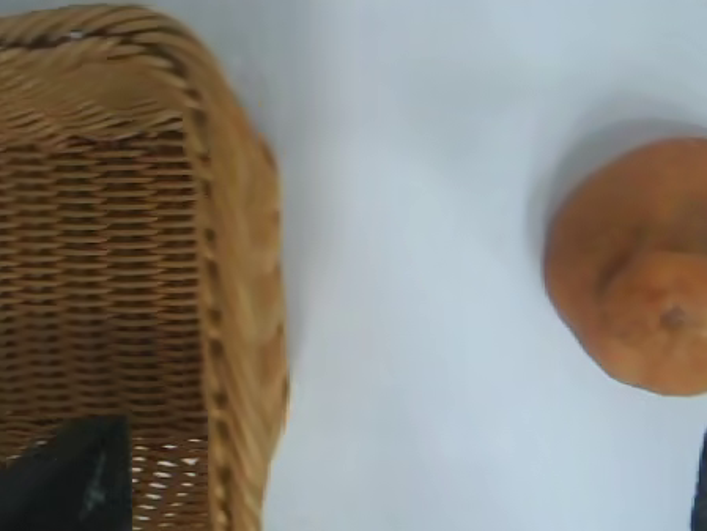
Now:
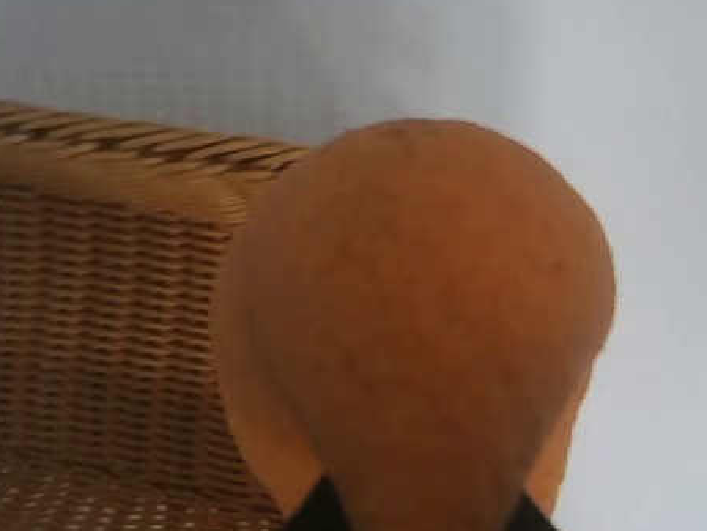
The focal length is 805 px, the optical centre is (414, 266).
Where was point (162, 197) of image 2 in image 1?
out of view
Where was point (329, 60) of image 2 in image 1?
out of view
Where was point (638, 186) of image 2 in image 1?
[439, 4]
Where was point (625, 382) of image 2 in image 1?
[470, 218]
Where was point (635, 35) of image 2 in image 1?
out of view
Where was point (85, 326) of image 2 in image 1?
out of view
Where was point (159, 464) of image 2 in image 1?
[43, 396]
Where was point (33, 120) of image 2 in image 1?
out of view
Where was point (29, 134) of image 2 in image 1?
out of view
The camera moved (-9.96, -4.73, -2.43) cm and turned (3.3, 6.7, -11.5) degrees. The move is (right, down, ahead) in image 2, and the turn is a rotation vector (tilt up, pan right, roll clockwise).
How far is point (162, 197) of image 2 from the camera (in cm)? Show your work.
In image 1: out of view, so can't triangulate
Depth ≈ 31.3 cm
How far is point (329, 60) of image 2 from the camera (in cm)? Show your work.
In image 1: out of view, so can't triangulate
Depth ≈ 34.3 cm
